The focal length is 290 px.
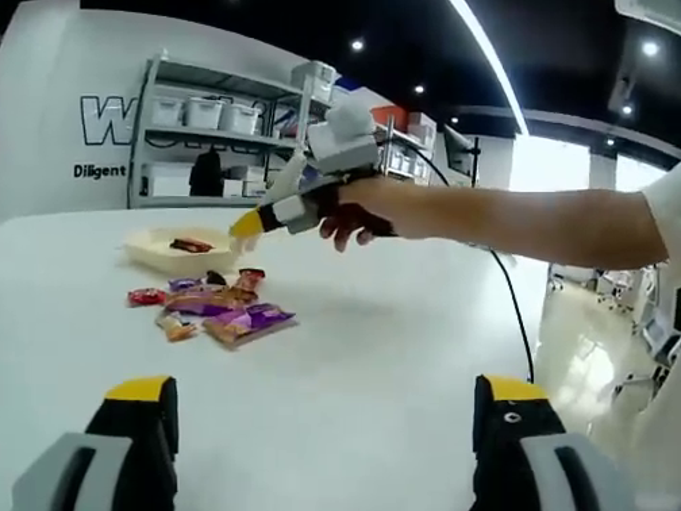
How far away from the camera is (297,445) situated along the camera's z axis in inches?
5.36

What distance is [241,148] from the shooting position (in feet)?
9.32

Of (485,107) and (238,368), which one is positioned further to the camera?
(485,107)

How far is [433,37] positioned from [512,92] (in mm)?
1379

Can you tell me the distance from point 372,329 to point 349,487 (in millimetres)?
192

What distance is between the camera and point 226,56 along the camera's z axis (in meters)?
2.34

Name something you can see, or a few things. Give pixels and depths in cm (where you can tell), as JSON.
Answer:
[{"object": "white desk", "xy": [372, 376], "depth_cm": 21.4}, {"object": "shallow cream tray container", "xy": [162, 249]}]

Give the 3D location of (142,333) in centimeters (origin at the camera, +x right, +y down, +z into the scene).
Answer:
(-17.7, 7.1, 20.5)

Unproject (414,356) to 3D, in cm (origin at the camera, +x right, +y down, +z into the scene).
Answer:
(7.0, 9.4, 25.0)

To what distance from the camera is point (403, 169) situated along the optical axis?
4.13m

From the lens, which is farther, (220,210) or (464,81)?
(464,81)

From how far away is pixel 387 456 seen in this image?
0.14 metres

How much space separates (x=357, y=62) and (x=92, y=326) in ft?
14.35

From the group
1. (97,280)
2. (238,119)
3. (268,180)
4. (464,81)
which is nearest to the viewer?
(97,280)

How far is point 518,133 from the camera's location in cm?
429.3

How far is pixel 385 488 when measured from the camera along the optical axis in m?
0.11

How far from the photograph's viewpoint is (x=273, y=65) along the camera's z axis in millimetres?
2819

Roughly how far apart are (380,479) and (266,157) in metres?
3.31
